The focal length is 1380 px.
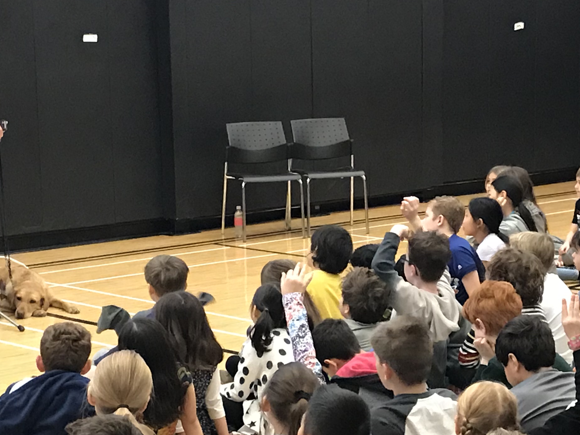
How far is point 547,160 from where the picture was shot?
15.0m

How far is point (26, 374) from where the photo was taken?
716 cm

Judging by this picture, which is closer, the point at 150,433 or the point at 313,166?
the point at 150,433

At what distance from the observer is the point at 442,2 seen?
1364 cm

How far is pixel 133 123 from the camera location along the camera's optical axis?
38.5 ft

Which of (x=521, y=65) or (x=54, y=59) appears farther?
(x=521, y=65)

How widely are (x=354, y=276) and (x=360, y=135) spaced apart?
7892 mm

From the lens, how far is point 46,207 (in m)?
11.2

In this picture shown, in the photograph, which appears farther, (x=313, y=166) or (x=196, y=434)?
(x=313, y=166)

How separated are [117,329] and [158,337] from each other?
57 centimetres

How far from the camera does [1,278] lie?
341 inches

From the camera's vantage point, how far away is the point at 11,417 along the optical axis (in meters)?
4.85

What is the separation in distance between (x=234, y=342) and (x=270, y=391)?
3396 millimetres

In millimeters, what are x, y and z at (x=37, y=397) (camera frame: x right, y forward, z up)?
(-879, 4810, -626)

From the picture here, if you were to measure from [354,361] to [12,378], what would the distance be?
2966 millimetres

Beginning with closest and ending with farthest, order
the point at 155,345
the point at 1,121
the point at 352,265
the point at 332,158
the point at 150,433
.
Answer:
the point at 150,433 → the point at 155,345 → the point at 352,265 → the point at 1,121 → the point at 332,158

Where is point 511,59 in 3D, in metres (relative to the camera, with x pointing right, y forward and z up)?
(2.31, 14.47, 1.64)

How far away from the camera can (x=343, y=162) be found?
42.1ft

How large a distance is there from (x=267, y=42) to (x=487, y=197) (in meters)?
5.35

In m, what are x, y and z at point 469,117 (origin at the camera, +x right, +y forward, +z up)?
(1.82, 14.09, 1.01)

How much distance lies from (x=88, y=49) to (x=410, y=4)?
3455 millimetres

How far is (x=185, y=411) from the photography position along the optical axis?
515cm

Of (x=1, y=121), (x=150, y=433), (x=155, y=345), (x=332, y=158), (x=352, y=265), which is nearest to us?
(x=150, y=433)
